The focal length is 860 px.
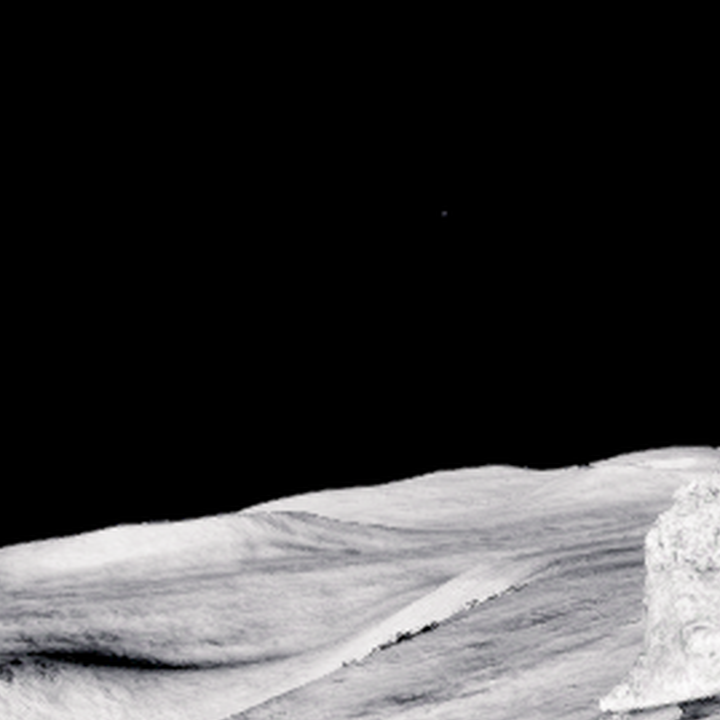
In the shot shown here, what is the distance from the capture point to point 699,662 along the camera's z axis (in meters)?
17.5

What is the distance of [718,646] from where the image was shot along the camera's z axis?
17120 mm

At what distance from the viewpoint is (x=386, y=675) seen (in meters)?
43.0

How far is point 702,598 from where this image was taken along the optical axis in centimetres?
1877

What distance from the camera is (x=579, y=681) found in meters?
28.7

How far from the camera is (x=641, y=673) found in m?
19.5

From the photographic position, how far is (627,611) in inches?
1469

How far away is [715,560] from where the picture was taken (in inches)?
788

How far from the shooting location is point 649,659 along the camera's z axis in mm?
19516
